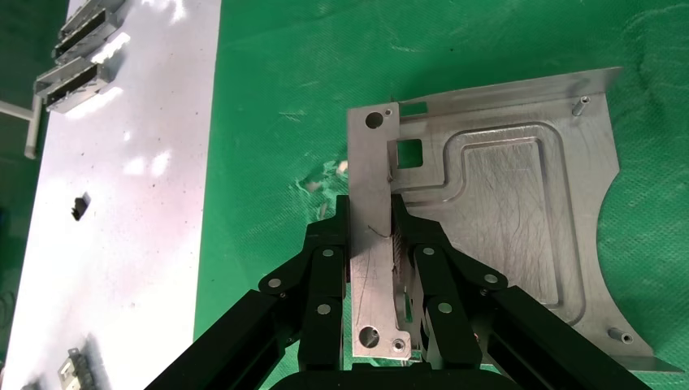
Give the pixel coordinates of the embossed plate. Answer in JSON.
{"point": [508, 211]}
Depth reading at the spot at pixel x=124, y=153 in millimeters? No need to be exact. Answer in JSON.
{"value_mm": 458}
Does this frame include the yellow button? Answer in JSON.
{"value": false}
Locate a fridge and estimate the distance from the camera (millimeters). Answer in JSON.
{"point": null, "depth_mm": null}
